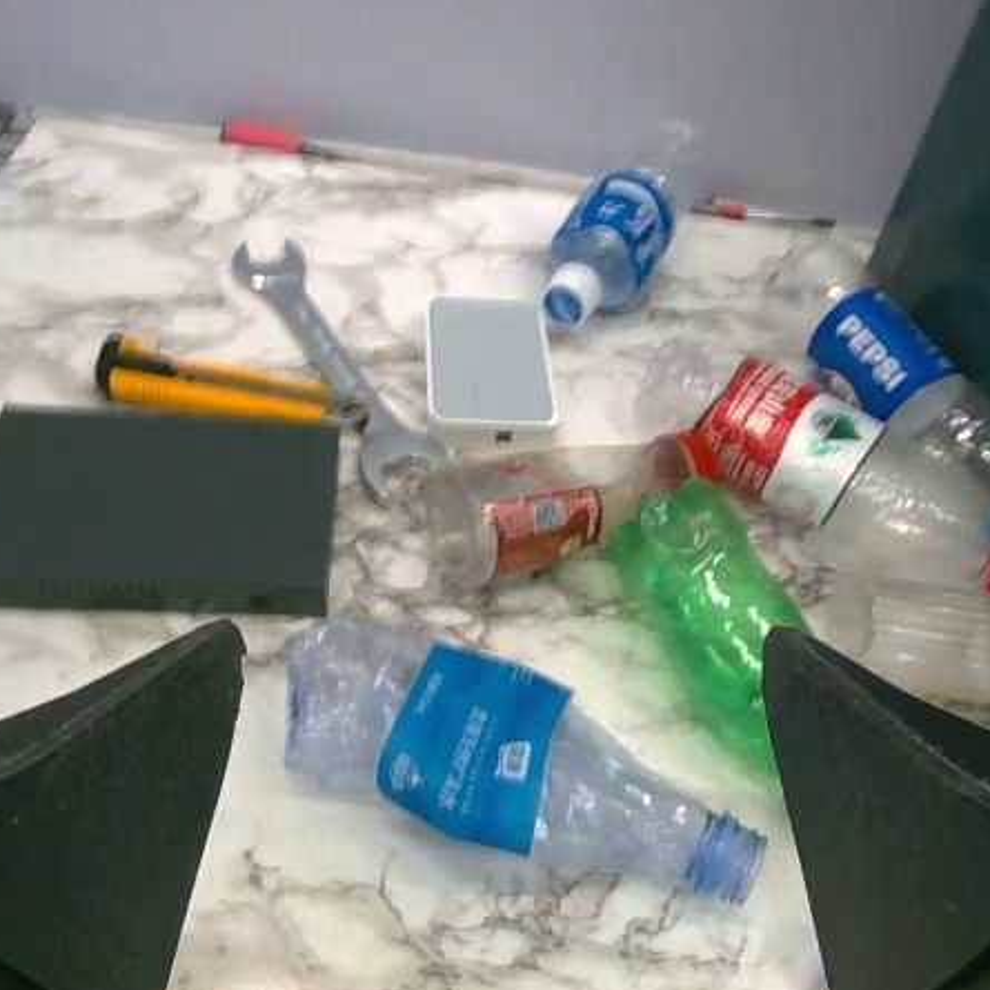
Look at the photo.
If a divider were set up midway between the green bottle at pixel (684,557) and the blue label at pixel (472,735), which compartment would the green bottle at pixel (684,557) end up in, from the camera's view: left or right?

right

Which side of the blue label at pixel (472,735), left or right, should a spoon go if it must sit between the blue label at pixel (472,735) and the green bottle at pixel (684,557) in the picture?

right

